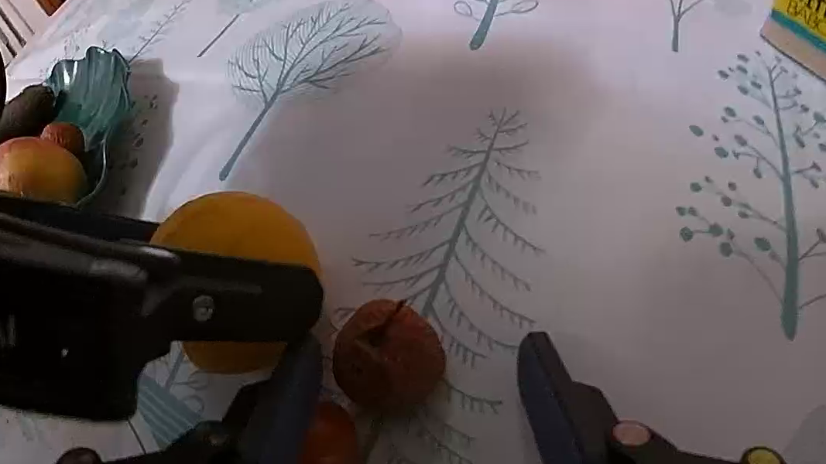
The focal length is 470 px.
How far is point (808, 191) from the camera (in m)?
0.129
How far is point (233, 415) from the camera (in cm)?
8.0
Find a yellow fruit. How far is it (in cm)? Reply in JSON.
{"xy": [243, 226], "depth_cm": 12.3}
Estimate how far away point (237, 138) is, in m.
0.206
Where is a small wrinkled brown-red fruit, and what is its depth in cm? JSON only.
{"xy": [389, 362], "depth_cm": 10.9}
